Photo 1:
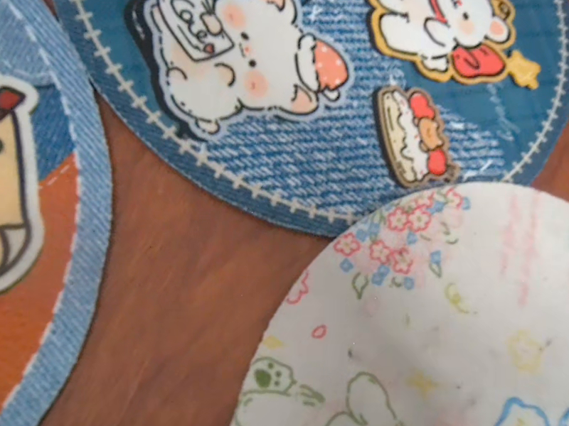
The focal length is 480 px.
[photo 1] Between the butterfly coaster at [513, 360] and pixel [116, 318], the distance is 10.9 centimetres.
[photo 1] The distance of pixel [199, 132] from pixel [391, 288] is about 6.6 centimetres.
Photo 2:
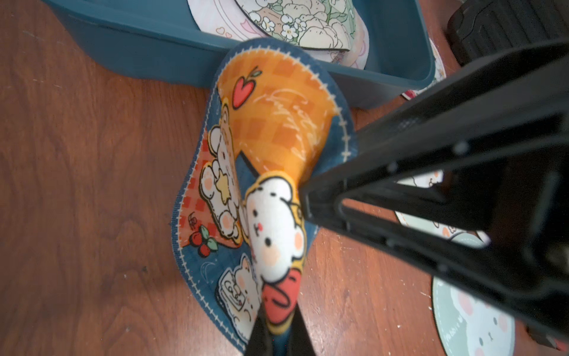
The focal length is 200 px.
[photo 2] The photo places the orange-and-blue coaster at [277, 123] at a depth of 7.5 centimetres.
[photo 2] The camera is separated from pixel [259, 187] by 6.8 centimetres.
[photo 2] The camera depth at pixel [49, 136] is 13.9 centimetres.
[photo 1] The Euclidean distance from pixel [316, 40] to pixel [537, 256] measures 9.4 centimetres.
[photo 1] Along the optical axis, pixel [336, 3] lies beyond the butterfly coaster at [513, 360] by 3.2 centimetres.
